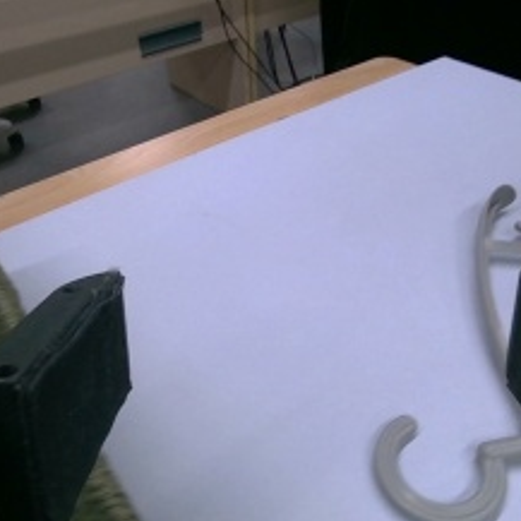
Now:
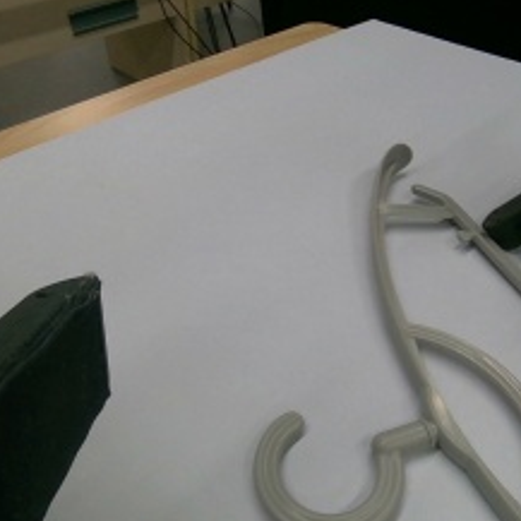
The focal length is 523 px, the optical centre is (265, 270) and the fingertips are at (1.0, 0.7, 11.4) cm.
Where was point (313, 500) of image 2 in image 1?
[427, 491]
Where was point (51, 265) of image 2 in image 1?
[175, 285]
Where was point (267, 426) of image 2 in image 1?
[384, 425]
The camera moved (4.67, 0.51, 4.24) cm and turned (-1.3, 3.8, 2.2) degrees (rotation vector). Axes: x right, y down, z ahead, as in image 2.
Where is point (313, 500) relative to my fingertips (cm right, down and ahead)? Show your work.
In image 1: (427, 491)
Lens distortion: small
With the camera's turn undone = (427, 491) rotated by (1.3, -3.8, -2.2) degrees = (396, 468)
Parallax in x = 396 - 313 = 83 px
Pixels from centre = 396 - 265 = 131 px
Depth = (focal length * move right - pixels from centre * move ahead) / parallax = (523 * 4.67 - 131 * 4.24) / 83 = (2442.41 - 555.44) / 83 = 1886.97 / 83 = 22.7 cm
Right of the camera = (x - centre x) * depth / focal length = (313 - 265) * 22.7 / 523 = 2.1 cm
Down from the camera = (y - centre y) * depth / focal length = (500 - 270) * 22.7 / 523 = 10.0 cm
Offset = (right, down, depth) - fingertips = (2.1, 10.0, 22.7) - (1.0, 0.7, 11.4) = (1.1, 9.3, 11.3) cm
Would the fingertips close on that exact spot? no
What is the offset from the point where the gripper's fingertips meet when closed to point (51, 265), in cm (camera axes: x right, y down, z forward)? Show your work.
In image 1: (175, 285)
Lens distortion: small
With the camera's turn undone = (175, 285) rotated by (1.3, -3.8, -2.2) degrees = (139, 277)
Parallax in x = 139 - 51 = 88 px
Pixels from centre = 139 - 265 = -126 px
Depth = (focal length * move right - pixels from centre * move ahead) / parallax = (523 * 4.67 - (-126) * 4.24) / 88 = (2442.41 - (-534.24)) / 88 = 2976.65 / 88 = 33.8 cm
Right of the camera = (x - centre x) * depth / focal length = (51 - 265) * 33.8 / 523 = -13.8 cm
Down from the camera = (y - centre y) * depth / focal length = (265 - 270) * 33.8 / 523 = -0.3 cm
Offset = (right, down, depth) - fingertips = (-13.8, -0.3, 33.8) - (1.0, 0.7, 11.4) = (-14.8, -1.0, 22.4) cm
Would the fingertips close on that exact spot? no
